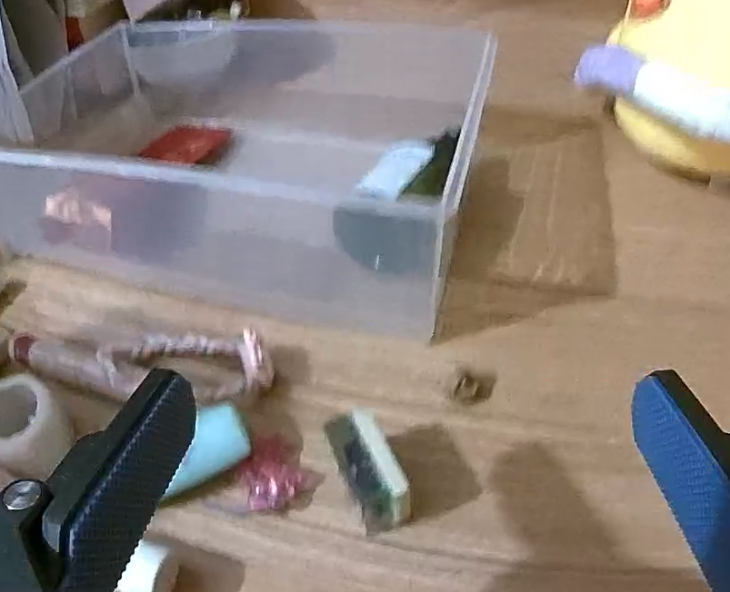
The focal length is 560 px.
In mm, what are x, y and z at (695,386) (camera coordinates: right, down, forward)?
(134, 41, 200)

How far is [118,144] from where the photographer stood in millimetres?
351

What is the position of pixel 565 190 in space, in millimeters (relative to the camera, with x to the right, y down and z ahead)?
(112, -58, 296)

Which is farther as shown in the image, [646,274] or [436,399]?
[646,274]

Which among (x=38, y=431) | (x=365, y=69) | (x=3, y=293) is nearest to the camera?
(x=38, y=431)

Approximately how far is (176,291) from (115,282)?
0.039 metres

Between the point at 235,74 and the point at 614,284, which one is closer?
the point at 614,284

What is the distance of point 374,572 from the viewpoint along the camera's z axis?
0.166 metres

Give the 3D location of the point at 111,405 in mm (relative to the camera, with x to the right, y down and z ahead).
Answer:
(-106, 48, 216)

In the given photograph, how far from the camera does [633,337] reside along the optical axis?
221mm

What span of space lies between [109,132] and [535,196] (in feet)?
0.912

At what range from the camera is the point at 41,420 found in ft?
0.596

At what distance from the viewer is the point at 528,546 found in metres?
0.167

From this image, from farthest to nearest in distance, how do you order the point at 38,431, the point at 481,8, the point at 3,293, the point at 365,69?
1. the point at 481,8
2. the point at 365,69
3. the point at 3,293
4. the point at 38,431

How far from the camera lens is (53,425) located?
0.186 metres

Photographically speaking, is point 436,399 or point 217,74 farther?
point 217,74

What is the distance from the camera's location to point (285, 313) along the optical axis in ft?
0.795

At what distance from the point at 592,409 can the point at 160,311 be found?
19.2cm

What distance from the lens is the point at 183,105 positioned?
36.5 centimetres

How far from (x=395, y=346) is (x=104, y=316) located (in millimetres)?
141

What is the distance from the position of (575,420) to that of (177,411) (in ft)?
0.491

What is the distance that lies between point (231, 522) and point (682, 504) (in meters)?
0.146

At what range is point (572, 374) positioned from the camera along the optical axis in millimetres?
213
